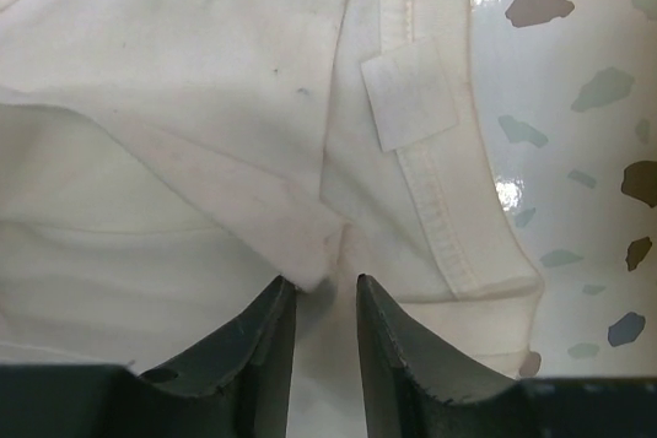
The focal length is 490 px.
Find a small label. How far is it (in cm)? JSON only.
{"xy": [410, 98], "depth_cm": 16.0}
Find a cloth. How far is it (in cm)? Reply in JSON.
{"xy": [154, 130], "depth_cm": 15.9}
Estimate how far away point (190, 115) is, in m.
0.159
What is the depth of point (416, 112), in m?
0.161
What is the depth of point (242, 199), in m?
0.161
